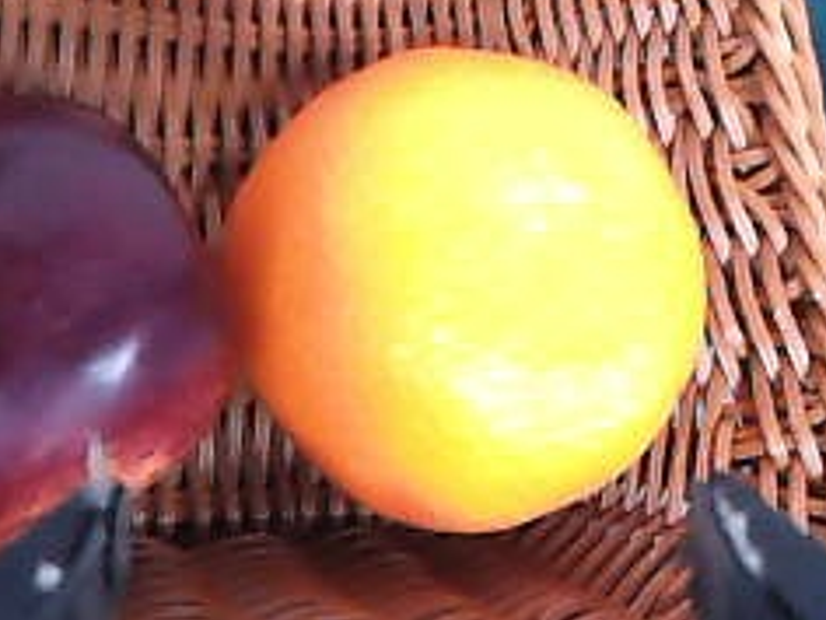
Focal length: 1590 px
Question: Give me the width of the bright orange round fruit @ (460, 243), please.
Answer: The bright orange round fruit @ (460, 243): about 2.9 in.

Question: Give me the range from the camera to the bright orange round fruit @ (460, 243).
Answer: That's 9.2 in.

